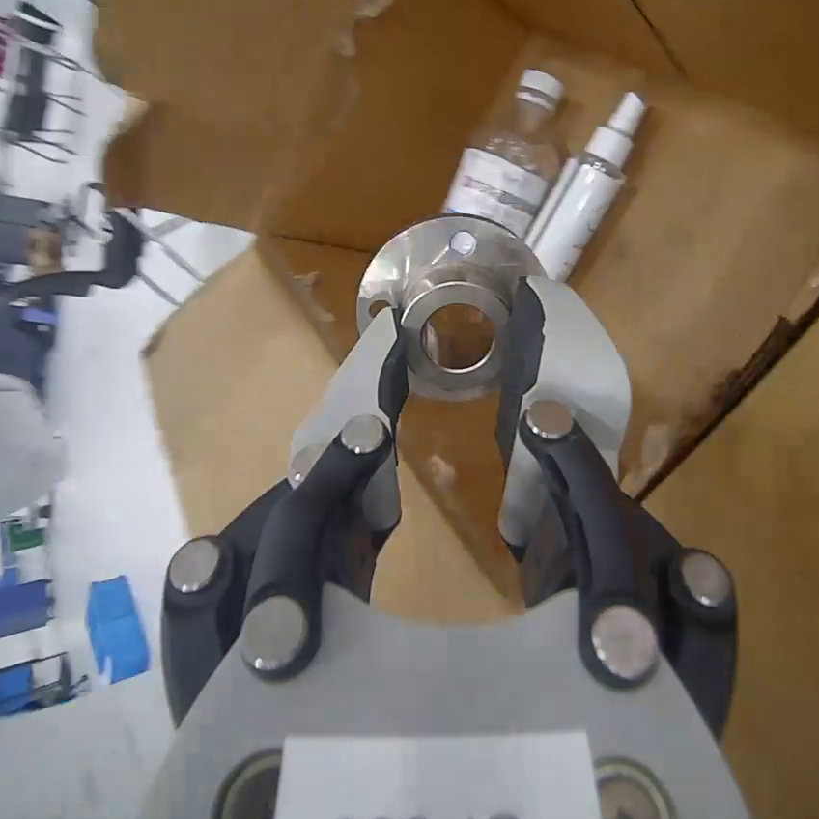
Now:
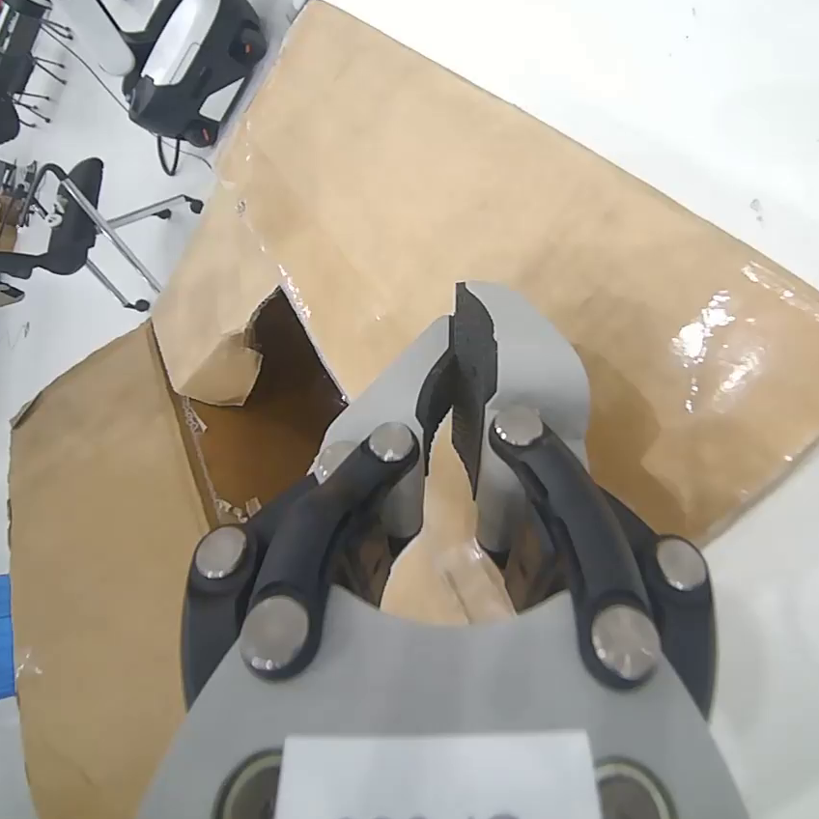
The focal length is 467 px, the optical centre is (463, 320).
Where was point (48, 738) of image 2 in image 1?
hidden
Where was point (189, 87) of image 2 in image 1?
hidden
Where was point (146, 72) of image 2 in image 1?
hidden
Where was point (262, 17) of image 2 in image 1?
hidden
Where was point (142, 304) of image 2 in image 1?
hidden
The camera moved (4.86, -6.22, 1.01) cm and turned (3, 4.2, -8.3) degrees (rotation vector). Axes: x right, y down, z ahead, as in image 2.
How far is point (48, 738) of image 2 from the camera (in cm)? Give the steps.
Same point in image 1: hidden, so can't triangulate
Depth ≈ 18.9 cm
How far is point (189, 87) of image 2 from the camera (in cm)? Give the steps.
Same point in image 1: hidden, so can't triangulate
Depth ≈ 172.3 cm
